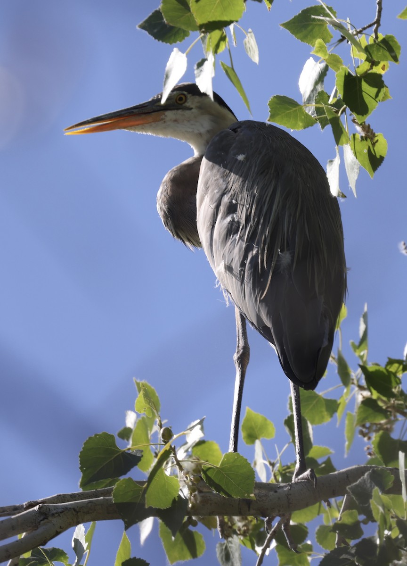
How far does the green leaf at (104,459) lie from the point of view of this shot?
1.23 m.
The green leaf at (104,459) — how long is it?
0.09 m.
